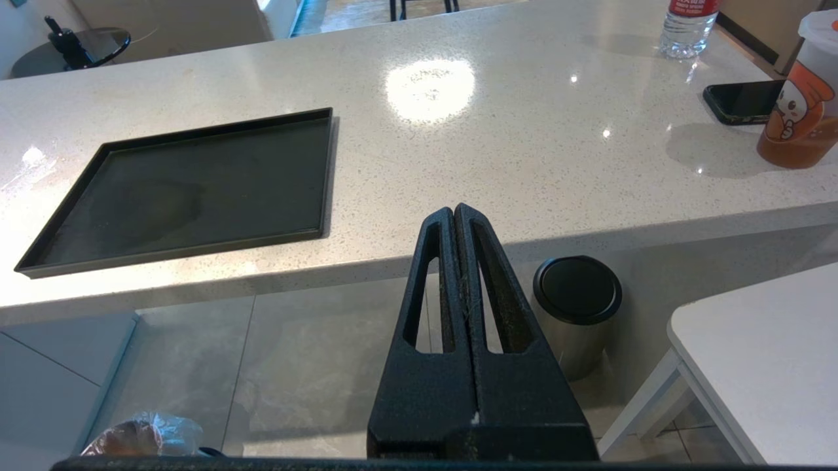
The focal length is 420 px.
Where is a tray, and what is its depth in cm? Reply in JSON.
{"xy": [183, 182], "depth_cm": 54.9}
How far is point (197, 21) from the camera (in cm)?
204.3
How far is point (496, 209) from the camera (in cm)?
46.0
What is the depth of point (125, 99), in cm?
73.1
